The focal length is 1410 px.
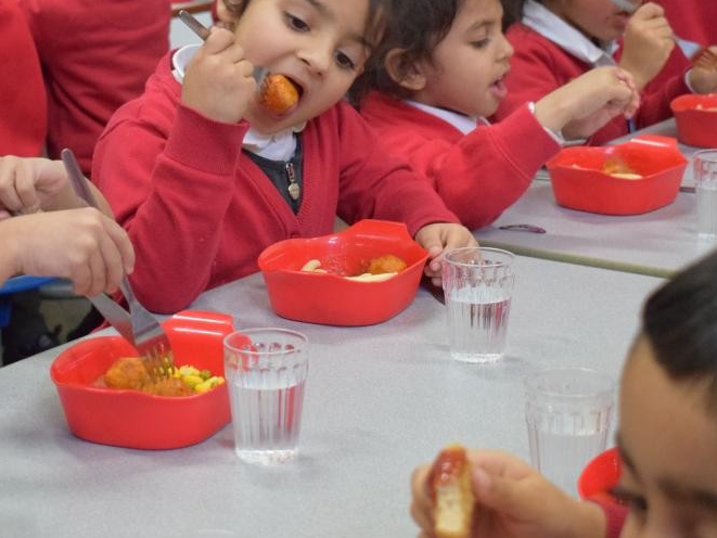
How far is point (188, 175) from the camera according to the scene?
1752 mm

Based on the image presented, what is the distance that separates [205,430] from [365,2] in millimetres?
865

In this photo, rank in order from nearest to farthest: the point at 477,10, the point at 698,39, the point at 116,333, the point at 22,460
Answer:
the point at 22,460 < the point at 116,333 < the point at 477,10 < the point at 698,39

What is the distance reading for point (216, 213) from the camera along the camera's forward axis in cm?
177

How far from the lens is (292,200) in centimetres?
211

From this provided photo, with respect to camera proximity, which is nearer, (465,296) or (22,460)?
(22,460)

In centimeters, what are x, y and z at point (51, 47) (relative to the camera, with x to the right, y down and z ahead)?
(-74, -54, 338)

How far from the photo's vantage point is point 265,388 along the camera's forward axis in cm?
133

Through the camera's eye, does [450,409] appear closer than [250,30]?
Yes

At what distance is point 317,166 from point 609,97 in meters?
0.49

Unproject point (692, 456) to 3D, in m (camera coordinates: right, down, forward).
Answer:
(0.19, 0.10, 0.80)

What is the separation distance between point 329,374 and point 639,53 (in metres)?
1.33

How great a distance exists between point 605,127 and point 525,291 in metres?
1.10

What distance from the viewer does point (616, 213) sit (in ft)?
7.43

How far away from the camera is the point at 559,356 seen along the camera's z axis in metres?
1.64

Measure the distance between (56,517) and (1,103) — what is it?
77.9 inches

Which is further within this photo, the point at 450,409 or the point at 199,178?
the point at 199,178

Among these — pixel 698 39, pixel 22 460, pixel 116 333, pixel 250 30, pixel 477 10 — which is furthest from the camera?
pixel 698 39

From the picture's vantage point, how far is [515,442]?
4.58 feet

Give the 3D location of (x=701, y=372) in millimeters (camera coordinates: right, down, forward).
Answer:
(191, 58, 802)

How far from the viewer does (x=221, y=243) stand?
203cm

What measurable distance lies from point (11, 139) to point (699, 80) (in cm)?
145

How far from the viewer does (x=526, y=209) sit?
7.57ft
